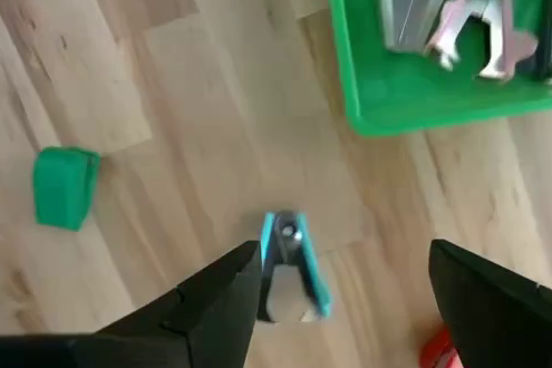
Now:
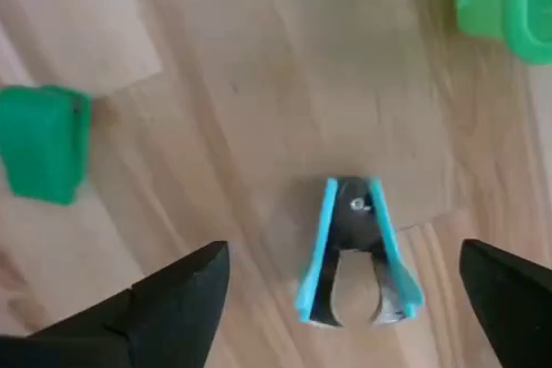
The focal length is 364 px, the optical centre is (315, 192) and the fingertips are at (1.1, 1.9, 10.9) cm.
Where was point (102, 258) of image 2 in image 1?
[95, 275]
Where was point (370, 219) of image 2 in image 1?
[297, 242]
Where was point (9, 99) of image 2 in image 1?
[46, 157]
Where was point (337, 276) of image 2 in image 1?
[272, 285]
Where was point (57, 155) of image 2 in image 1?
[73, 195]
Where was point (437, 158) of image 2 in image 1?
[348, 200]
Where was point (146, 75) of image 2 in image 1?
[141, 140]
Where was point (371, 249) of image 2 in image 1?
[298, 265]
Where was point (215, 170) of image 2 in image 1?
[186, 207]
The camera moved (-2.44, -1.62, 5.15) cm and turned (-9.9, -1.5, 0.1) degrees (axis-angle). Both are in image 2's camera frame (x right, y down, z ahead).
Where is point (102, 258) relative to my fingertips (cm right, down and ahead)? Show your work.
In image 1: (95, 275)
Lens distortion: small
With the camera's turn undone = (95, 275) rotated by (9.9, 1.5, -0.1) degrees = (113, 210)
Disparity in y = 210 − 258 = -48 px
Pixels from centre = 210 − 192 = 18 px
Depth = (focal length × move down − pixels from centre × move ahead) / disparity = (364 × (-1.62) − 18 × 5.15) / (-48) = (-589.68 − 92.7) / (-48) = -682.38 / (-48) = 14.2 cm
Right of the camera = (x − centre x) × depth / focal length = (102 − 315) × 14.2 / 364 = -8.3 cm
Down from the camera = (y − centre y) × depth / focal length = (258 − 192) × 14.2 / 364 = 2.6 cm
Offset = (right, down, depth) − fingertips = (-8.3, 2.6, 14.2) − (1.1, 1.9, 10.9) = (-9.4, 0.7, 3.3) cm
If I closed now, would that point be between the fingertips? no
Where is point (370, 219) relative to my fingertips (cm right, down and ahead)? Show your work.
In image 1: (297, 242)
Lens distortion: small
With the camera's turn undone = (297, 242) rotated by (9.9, 1.5, -0.1) degrees = (307, 179)
Disparity in x = 307 − 370 = -63 px
Pixels from centre = 307 − 315 = -8 px
Depth = (focal length × move right − pixels from centre × move ahead) / disparity = (364 × (-2.44) − (-8) × 5.15) / (-63) = (-888.16 − (-41.2)) / (-63) = -846.96 / (-63) = 13.4 cm
Right of the camera = (x − centre x) × depth / focal length = (370 − 315) × 13.4 / 364 = 2.0 cm
Down from the camera = (y − centre y) × depth / focal length = (219 − 192) × 13.4 / 364 = 1.0 cm
Offset = (right, down, depth) − fingertips = (2.0, 1.0, 13.4) − (1.1, 1.9, 10.9) = (0.9, -0.9, 2.5) cm
If I closed now, would that point be between the fingertips? no
